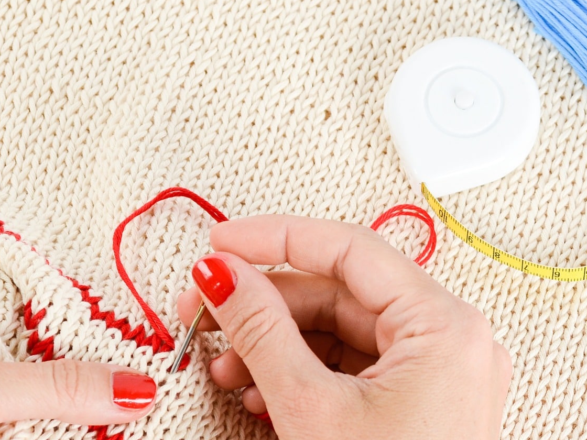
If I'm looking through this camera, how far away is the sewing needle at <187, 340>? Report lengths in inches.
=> Looks like 14.6 in.
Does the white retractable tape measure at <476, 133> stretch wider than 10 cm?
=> no
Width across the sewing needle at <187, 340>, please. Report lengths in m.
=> 0.002 m
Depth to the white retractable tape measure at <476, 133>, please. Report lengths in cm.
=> Maybe 40.6 cm.
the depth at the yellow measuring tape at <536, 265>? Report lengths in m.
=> Its depth is about 0.409 m.
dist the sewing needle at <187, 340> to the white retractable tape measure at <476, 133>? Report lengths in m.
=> The distance is about 0.118 m.
